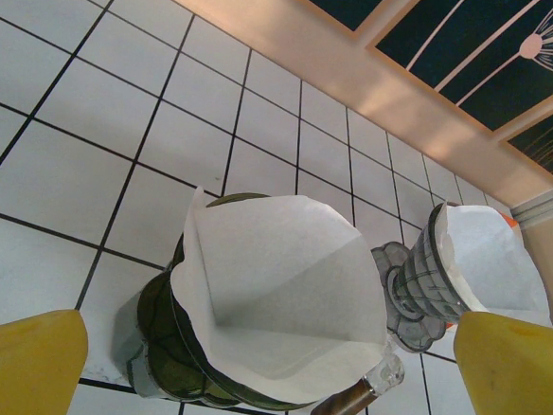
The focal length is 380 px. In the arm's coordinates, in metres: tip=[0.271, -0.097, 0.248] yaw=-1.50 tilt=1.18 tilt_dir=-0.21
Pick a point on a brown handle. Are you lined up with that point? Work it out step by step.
Brown handle: pixel (347, 403)
Going straight down, the gripper lands at: (76, 413)
Gap right in the image ≈ 0.187 m
Gap up in the image ≈ 0.012 m
Image right, in the arm's axes = (cos(yaw), sin(yaw)) = (cos(-1.50), sin(-1.50)) = (0.071, -0.997)
Image up, in the arm's axes = (-sin(yaw), cos(yaw)) = (0.997, 0.071)
Move = gap right * image right + gap up * image up = 0.187 * (0.071, -0.997) + 0.012 * (0.997, 0.071) = (0.025, -0.186) m
Goal = tip + move = (0.271, -0.097) + (0.025, -0.186) = (0.296, -0.283) m
Length of the move = sqrt(0.025^2 + (-0.186)^2) = 0.188 m
Lined up (within 0.02 m)? 0.188 >= 0.02, so no
